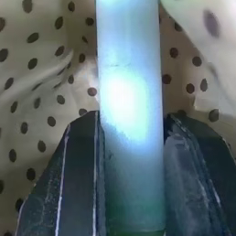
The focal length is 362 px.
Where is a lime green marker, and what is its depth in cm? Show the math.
Position in the image: (126, 37)
Edges: (100, 103), (161, 101)
Size in pixels = √((161 − 100)² + (103 − 101)²) = 61 px
Physical size ≈ 1.4 cm
Distance = focal length × physical size ÷ size in pixels = 362 × 1.4 ÷ 61 = 8.3 cm
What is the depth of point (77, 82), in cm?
11.8
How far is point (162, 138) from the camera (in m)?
0.09
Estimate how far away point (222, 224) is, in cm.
5.9
